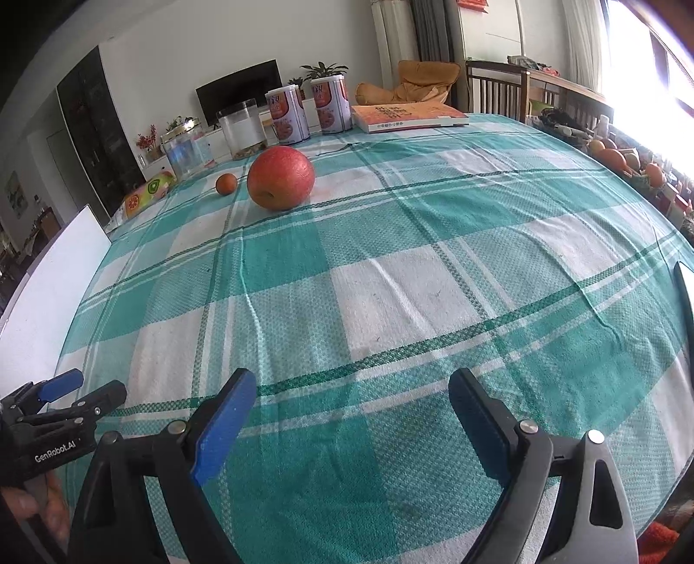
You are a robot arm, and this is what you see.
the spot at pixel (391, 187) compared to the spot at pixel (463, 119), nearer: The spot at pixel (391, 187).
the spot at pixel (420, 301) depth value: 15.6 centimeters.
distance from the spot at pixel (429, 241) to the spot at pixel (463, 119): 39.0 centimeters.
farther object (the spot at pixel (242, 241) | the spot at pixel (347, 361)): The spot at pixel (242, 241).
estimated depth of the spot at pixel (429, 241): 19.1 centimeters.
straight-line distance the spot at pixel (242, 241) to the spot at pixel (420, 301): 17.0 centimeters.
distance from camera to the spot at pixel (286, 131): 42.3 centimeters.
